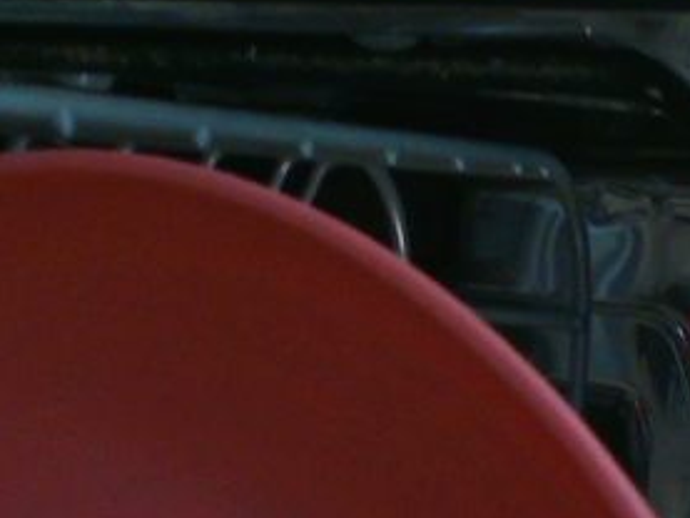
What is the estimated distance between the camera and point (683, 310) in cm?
37.6

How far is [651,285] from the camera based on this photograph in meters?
0.382

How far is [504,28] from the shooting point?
36.4 cm

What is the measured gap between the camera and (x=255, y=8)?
38.5cm

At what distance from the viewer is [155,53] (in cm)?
43.5

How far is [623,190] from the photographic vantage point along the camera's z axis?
1.245ft

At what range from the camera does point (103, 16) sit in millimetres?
410

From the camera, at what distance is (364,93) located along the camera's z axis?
1.333 feet
